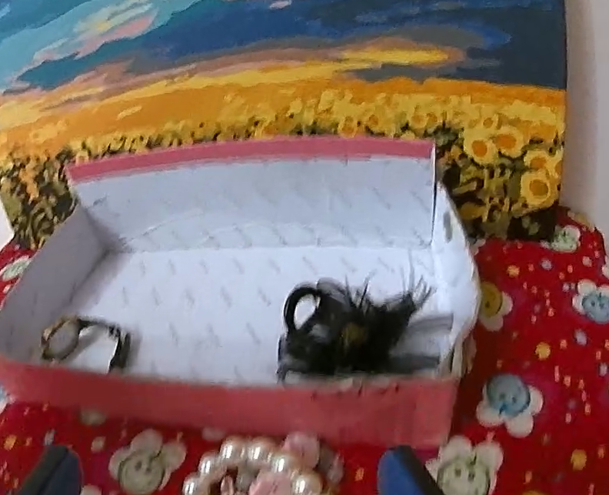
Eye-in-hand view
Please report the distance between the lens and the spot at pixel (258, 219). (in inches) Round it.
14 inches.
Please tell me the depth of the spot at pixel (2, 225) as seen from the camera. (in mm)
497 millimetres.
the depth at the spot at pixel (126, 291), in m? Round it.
0.34 metres.
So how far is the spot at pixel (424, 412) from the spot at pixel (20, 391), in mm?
243 millimetres.
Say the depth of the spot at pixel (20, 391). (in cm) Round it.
25 centimetres.
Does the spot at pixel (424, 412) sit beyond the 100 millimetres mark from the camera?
Yes.
